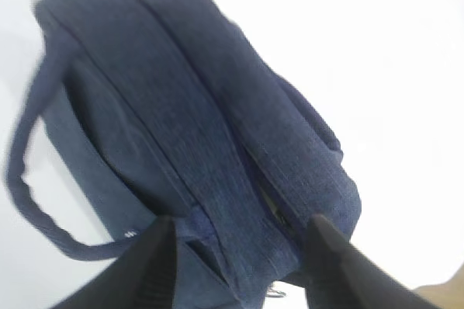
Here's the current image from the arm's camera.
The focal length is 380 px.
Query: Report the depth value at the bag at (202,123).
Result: 21.1 centimeters.
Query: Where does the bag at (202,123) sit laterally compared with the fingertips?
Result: 2.0 centimeters left.
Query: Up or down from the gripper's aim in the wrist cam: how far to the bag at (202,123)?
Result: 0.7 centimeters up.
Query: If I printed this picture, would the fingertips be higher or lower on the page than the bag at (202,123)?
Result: Lower.
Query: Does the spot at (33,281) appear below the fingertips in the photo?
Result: Yes.
